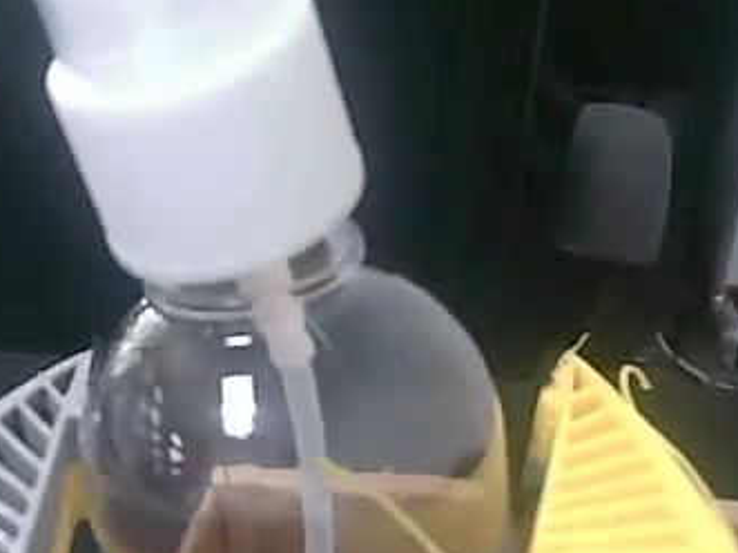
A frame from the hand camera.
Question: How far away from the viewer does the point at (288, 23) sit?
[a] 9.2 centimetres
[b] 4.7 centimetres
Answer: a

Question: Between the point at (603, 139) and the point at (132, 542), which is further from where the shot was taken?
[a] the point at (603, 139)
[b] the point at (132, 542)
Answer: a

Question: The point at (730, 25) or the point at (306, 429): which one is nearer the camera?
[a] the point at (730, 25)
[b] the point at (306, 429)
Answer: b

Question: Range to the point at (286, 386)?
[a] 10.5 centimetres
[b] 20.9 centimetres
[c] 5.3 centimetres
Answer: a

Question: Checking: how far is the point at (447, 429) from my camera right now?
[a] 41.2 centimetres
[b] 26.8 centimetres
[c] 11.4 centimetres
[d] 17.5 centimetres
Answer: c

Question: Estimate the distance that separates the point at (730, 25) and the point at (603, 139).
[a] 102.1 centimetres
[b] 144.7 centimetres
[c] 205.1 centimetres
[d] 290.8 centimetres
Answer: a

